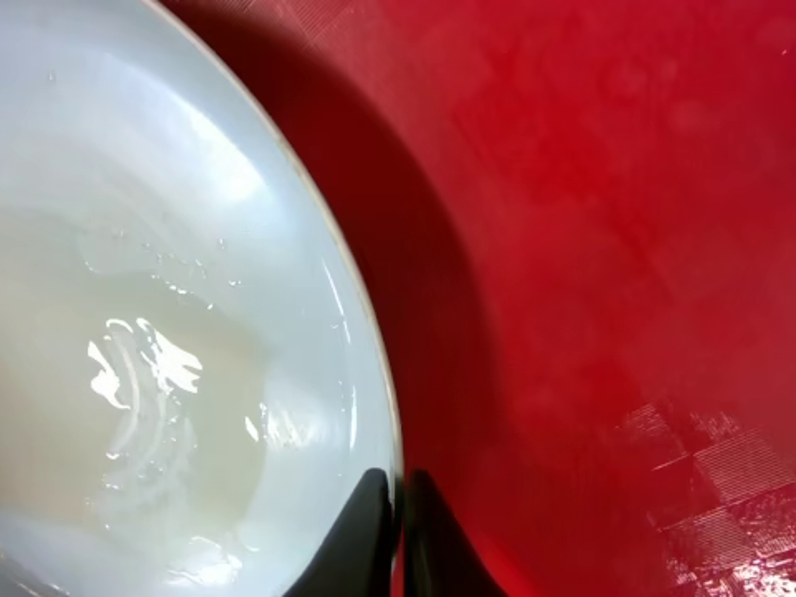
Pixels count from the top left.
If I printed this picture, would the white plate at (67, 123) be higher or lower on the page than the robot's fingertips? higher
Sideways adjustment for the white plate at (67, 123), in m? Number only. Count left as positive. +0.067
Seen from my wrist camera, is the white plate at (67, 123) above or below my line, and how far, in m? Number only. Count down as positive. -0.058
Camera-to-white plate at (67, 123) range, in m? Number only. 0.109
